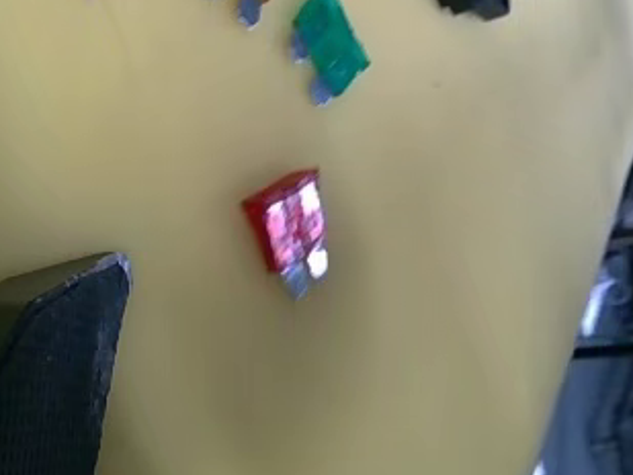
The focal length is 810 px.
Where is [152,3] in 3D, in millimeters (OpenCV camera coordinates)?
(-23, -34, 115)

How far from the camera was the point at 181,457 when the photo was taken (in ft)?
0.34

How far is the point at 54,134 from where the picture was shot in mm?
97

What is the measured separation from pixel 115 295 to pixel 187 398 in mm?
20

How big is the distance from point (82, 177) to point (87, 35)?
1.9cm

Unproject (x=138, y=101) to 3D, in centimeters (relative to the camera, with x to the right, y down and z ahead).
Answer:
(-2.4, -1.9, 11.0)

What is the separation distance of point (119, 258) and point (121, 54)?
29mm

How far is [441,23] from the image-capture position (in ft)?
0.72

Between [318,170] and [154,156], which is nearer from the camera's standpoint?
[154,156]

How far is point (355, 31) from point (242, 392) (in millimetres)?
87

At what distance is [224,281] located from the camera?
0.12 meters

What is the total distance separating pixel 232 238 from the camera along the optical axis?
122 mm

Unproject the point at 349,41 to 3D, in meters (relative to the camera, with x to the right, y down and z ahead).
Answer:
(0.006, -0.038, 0.156)

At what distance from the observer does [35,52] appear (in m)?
0.10

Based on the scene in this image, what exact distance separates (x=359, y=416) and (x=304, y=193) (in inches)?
1.60

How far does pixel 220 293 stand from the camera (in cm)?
11.8

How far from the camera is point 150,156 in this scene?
110 millimetres

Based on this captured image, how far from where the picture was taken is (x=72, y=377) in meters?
0.08
